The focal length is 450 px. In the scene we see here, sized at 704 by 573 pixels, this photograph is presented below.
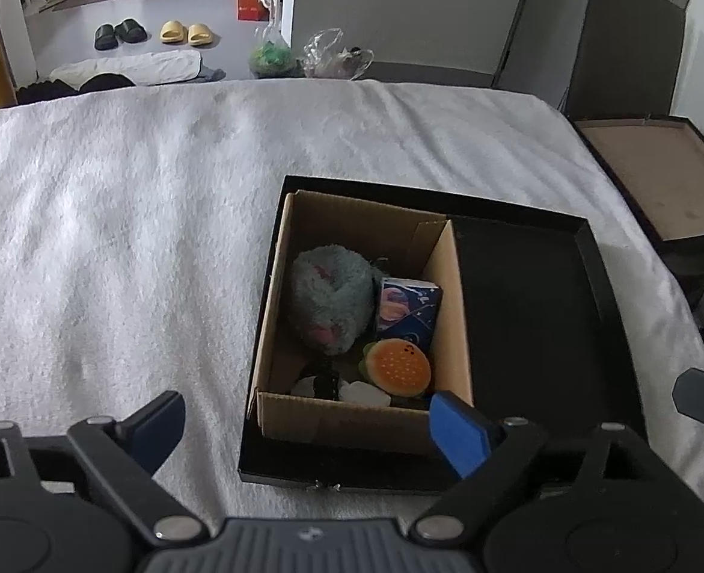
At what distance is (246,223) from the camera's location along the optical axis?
0.476 m

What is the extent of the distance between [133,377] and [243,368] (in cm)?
9.9

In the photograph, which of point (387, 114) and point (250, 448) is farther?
point (387, 114)

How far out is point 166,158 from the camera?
53.8 centimetres

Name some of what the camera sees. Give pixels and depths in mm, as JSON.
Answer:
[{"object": "tray", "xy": [608, 310], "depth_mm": 456}, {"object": "bed", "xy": [74, 263], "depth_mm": 411}, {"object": "box", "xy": [453, 310], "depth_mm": 342}, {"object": "blue packet", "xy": [406, 307], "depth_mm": 366}, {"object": "grey plush", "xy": [330, 299], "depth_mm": 344}, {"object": "burger toy", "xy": [398, 367], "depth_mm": 345}]

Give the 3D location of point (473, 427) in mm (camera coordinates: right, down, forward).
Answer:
(31, 35, 106)

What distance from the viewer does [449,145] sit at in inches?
24.81

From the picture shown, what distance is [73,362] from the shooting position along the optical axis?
34.4 centimetres

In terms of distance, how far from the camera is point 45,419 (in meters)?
0.307

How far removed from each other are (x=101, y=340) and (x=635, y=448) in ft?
1.350

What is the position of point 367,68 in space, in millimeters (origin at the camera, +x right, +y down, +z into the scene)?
(70, -804, 1511)

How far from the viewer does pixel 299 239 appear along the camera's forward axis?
1.320 feet

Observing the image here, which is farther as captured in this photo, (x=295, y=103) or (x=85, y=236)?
(x=295, y=103)

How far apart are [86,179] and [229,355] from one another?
334 millimetres

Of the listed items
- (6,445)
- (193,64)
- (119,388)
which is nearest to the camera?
(6,445)

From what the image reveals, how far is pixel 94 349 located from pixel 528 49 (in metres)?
1.740

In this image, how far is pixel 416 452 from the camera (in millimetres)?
332

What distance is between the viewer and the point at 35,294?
1.250 feet
